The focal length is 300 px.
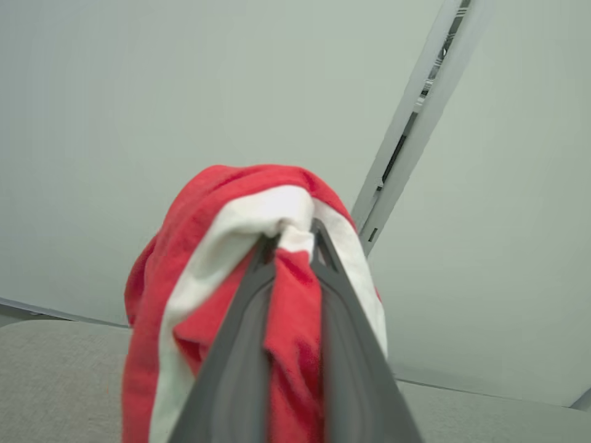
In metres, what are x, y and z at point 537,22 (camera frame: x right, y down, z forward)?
(0.409, -0.337, 0.489)

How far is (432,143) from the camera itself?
0.571m

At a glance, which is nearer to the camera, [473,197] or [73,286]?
[473,197]

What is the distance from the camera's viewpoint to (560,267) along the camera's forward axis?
0.711 meters

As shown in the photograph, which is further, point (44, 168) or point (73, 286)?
point (73, 286)

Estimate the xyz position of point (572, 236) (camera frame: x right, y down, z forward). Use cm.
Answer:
(62.1, 3.4, 67.5)

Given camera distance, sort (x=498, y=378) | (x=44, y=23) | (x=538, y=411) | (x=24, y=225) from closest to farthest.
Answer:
1. (x=44, y=23)
2. (x=538, y=411)
3. (x=24, y=225)
4. (x=498, y=378)

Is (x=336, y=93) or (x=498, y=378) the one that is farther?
(x=498, y=378)

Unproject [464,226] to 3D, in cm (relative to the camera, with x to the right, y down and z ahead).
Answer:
(36.0, 1.0, 65.1)

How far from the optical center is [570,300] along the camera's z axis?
2.489ft

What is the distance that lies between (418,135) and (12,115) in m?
0.755

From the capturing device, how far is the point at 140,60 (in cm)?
48.6

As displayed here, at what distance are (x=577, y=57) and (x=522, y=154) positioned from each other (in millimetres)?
184

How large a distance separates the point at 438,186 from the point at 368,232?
16.6cm

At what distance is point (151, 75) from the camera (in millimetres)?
496

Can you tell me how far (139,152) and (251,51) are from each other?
10.88 inches

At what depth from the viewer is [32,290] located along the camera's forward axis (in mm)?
675

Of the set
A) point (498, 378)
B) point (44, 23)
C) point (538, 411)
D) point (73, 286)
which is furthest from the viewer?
point (498, 378)

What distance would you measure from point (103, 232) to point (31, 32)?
14.91 inches

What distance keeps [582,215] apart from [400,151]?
44.6 cm

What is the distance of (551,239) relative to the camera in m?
0.676

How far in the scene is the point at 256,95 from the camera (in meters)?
0.520

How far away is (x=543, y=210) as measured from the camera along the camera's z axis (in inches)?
25.27
